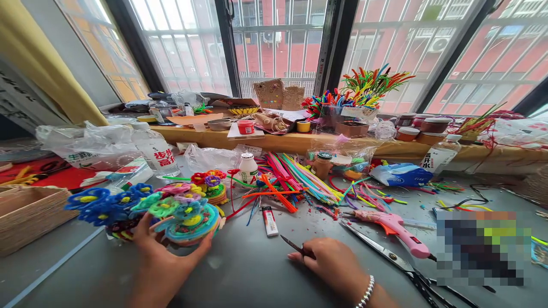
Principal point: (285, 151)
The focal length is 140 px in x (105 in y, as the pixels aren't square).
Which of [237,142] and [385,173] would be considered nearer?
[385,173]

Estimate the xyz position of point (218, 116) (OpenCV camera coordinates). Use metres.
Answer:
(-0.339, -0.235, 0.684)

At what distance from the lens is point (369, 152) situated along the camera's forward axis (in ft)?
1.521

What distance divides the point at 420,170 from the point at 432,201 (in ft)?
0.389

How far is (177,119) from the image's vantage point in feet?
2.062

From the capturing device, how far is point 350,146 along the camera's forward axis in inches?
19.66

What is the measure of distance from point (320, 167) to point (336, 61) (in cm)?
95.9

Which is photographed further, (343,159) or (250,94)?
(250,94)

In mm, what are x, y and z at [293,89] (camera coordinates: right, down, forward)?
(56, -628, 1015)

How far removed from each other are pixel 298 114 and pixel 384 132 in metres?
0.517

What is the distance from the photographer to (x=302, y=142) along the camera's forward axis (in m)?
0.520

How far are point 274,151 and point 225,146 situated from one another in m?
0.241

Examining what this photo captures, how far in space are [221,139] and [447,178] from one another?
965 millimetres

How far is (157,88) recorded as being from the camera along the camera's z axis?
1.133 meters

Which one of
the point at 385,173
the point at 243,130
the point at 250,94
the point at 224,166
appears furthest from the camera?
the point at 250,94

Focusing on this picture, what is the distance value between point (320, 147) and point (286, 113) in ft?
1.574

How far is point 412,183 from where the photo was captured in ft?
1.464

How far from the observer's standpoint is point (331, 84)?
920mm

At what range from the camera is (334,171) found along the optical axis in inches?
20.15

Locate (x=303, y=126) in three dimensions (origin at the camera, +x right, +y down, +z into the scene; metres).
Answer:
(0.077, -0.150, 0.595)

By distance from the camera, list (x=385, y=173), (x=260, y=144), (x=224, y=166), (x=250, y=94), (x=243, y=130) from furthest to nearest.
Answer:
1. (x=250, y=94)
2. (x=260, y=144)
3. (x=243, y=130)
4. (x=385, y=173)
5. (x=224, y=166)

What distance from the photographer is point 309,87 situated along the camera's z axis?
3.265ft

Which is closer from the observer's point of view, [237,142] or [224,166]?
[224,166]
